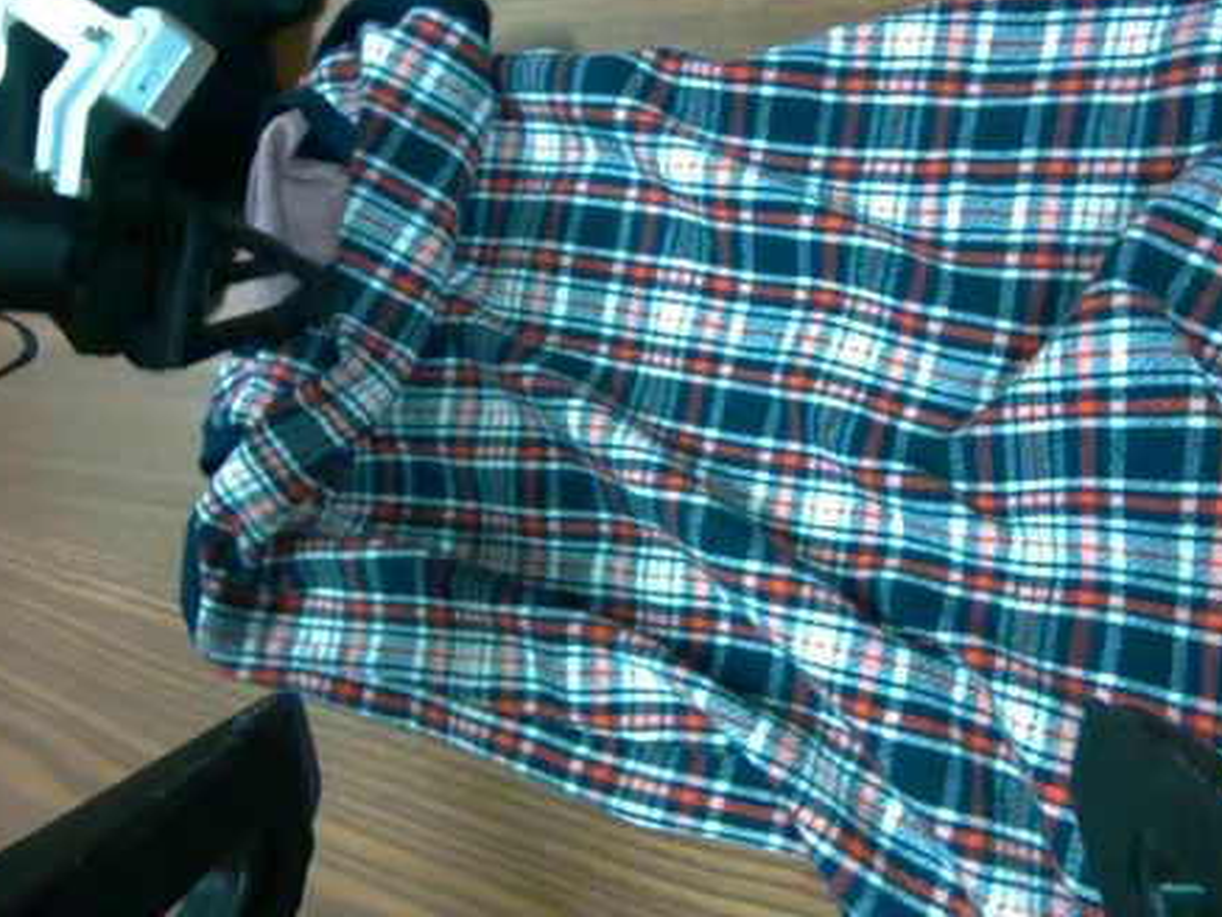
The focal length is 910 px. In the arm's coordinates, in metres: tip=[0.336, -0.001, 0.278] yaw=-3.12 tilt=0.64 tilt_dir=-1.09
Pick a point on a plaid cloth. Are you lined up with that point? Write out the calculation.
Plaid cloth: at (820, 440)
Going straight down, the gripper lands at: (939, 593)
Gap right in the image ≈ -0.048 m
Gap up in the image ≈ 0.062 m
Image right, in the arm's axes = (cos(yaw), sin(yaw)) = (cos(-3.12), sin(-3.12)) = (-1.000, -0.022)
Image up, in the arm's axes = (-sin(yaw), cos(yaw)) = (0.022, -1.000)
Move = gap right × image right + gap up × image up = -0.048 × (-1.000, -0.022) + 0.062 × (0.022, -1.000) = (0.049, -0.061) m
Goal = tip + move = (0.336, -0.001) + (0.049, -0.061) = (0.385, -0.062) m
Length of the move = √(0.049² + (-0.061)²) = 0.078 m
Lined up (within 0.02 m)? 0.078 ≥ 0.02, so no
